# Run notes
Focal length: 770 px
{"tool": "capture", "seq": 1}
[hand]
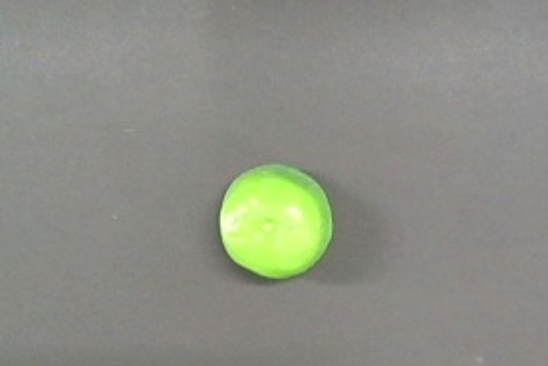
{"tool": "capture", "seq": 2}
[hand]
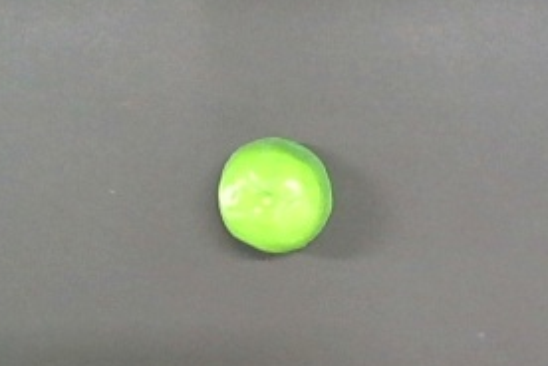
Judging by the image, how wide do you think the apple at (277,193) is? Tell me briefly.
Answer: For the apple at (277,193), the width is 7.6 cm.
